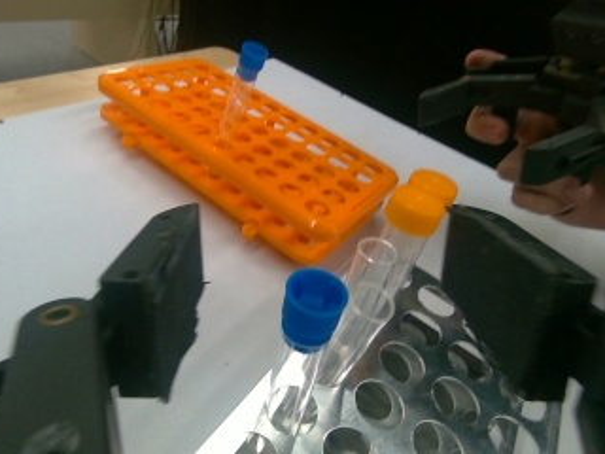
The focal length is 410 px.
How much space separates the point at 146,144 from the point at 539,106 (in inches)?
11.48

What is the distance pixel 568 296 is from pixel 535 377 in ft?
0.057

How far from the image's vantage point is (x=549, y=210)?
0.320 meters

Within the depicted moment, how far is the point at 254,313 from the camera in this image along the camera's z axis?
258mm

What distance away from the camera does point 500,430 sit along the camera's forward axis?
157 mm

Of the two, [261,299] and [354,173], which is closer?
[261,299]

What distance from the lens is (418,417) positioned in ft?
0.497

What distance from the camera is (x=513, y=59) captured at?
0.310m

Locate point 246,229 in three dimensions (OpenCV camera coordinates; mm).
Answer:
(-40, 2, 292)

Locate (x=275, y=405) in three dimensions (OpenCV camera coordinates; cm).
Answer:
(-0.9, 5.9, 13.6)

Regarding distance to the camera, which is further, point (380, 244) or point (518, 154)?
point (518, 154)

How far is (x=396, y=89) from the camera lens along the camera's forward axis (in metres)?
1.131

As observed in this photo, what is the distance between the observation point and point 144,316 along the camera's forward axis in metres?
0.068

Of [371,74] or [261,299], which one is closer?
[261,299]

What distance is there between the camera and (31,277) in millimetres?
231

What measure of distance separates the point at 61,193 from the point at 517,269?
301 millimetres

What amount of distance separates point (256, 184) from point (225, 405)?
0.458 feet
